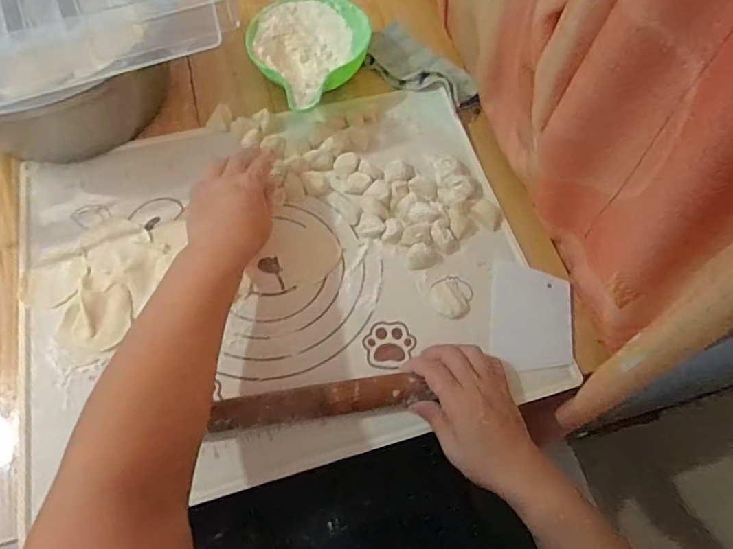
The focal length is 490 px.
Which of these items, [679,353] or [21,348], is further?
[21,348]

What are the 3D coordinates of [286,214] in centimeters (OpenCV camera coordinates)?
(-8.7, -6.5, 53.0)

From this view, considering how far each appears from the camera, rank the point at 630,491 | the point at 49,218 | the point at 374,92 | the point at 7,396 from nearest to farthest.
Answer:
the point at 7,396
the point at 49,218
the point at 374,92
the point at 630,491

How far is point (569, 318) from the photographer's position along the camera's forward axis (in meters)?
0.488

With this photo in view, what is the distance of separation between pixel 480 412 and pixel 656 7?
29.9 centimetres

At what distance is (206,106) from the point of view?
60.4 centimetres

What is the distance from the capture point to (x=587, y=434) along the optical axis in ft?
2.980

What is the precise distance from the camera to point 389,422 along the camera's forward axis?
0.442 meters

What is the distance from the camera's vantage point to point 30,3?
490mm

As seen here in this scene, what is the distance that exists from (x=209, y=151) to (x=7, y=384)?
12.02 inches

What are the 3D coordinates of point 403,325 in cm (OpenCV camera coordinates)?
(3.7, 5.1, 48.4)

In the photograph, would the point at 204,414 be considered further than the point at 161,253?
No

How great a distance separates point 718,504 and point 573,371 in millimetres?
364

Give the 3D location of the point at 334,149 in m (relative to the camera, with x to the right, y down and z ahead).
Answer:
(-0.036, -0.144, 0.561)

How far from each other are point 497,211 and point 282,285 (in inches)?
9.87

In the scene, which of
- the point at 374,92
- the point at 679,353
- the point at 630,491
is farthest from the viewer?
the point at 630,491

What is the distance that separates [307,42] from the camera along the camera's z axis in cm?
61.4

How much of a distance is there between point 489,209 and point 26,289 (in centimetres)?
48.5

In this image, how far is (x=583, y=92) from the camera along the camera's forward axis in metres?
0.359

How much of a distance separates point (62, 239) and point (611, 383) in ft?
1.783

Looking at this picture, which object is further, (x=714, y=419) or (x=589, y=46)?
(x=714, y=419)

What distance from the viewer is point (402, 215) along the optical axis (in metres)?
0.527

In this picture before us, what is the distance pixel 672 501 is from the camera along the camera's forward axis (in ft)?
2.471
